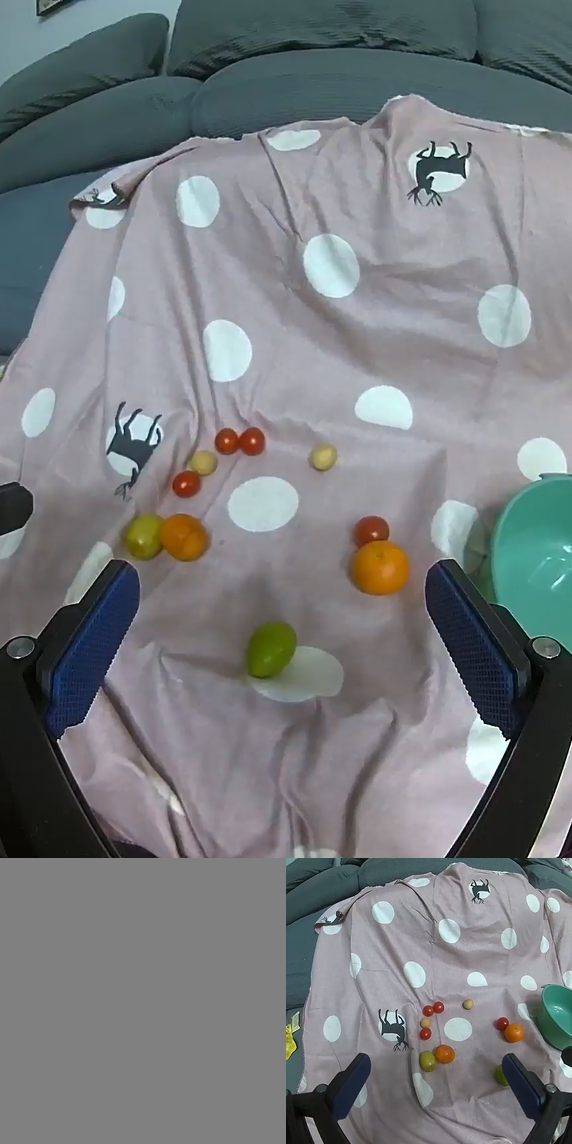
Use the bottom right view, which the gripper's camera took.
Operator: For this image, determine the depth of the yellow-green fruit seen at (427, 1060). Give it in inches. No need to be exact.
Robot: about 12 inches
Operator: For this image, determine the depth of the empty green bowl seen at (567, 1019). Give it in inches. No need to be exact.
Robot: about 15 inches
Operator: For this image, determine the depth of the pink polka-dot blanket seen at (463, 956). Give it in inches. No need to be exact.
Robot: about 17 inches
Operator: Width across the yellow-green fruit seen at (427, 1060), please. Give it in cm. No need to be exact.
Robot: about 3 centimetres
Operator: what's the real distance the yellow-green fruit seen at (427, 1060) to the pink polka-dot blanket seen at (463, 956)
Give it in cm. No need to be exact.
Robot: about 31 centimetres
